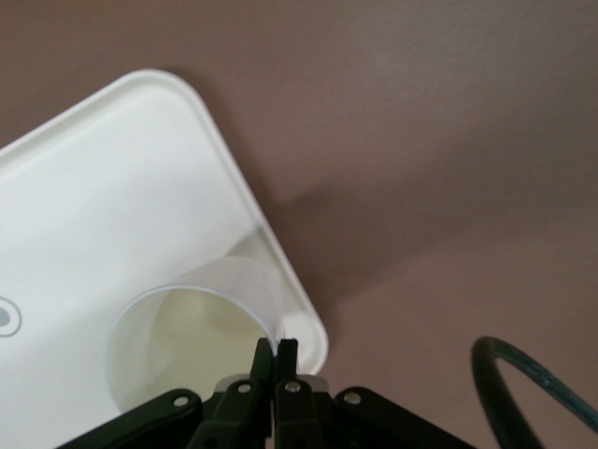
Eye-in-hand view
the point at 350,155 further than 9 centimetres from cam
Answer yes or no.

yes

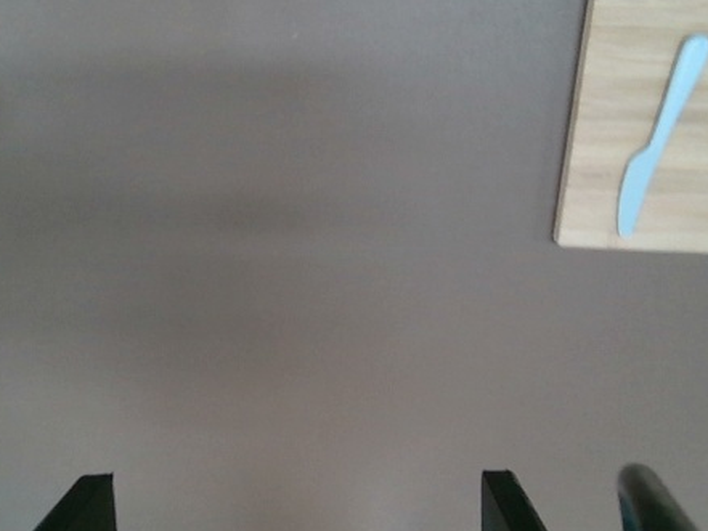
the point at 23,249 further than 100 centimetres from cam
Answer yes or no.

no

